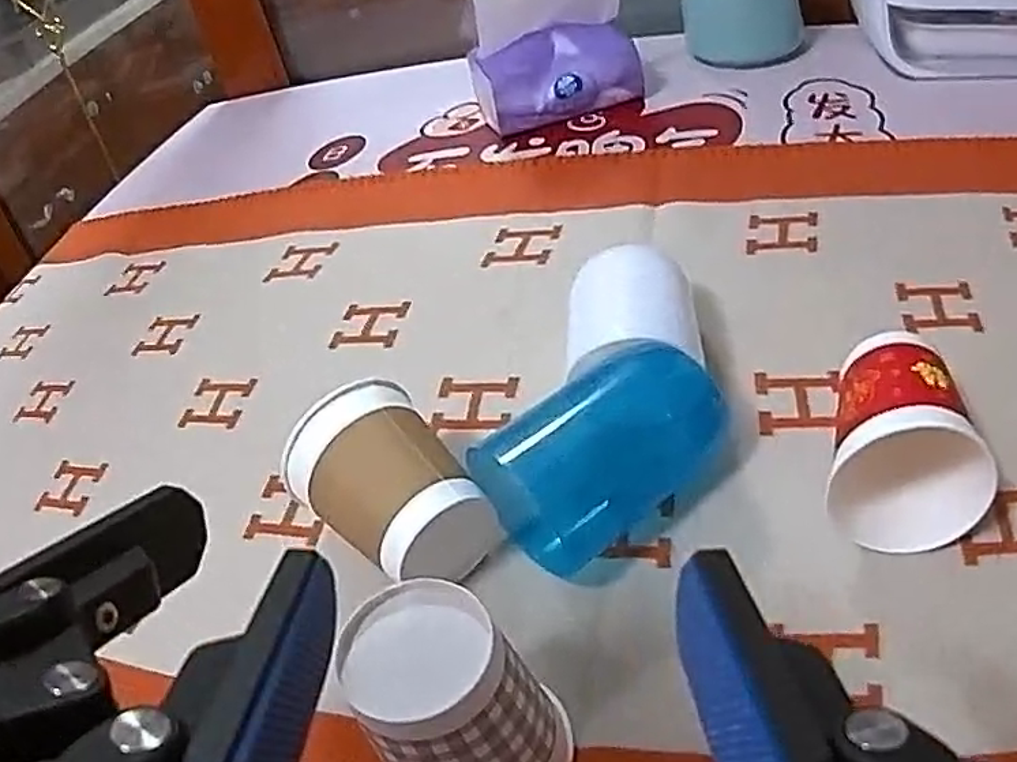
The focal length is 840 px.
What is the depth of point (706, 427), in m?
0.357
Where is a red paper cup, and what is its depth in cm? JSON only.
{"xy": [914, 480], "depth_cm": 32.1}
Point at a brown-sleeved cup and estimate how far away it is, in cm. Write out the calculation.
Location: (368, 468)
Edge pixels: (336, 531), (446, 447)
Span in the image = sqrt((446 - 336)^2 + (531 - 447)^2) = 138 px
Physical span: about 6.2 cm
Distance from the camera = focal length * physical span / span in the image = 840 * 6.2 / 138 = 37.7 cm
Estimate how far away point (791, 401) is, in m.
0.403
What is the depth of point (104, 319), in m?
0.632
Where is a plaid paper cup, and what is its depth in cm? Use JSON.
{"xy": [468, 732], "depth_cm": 23.8}
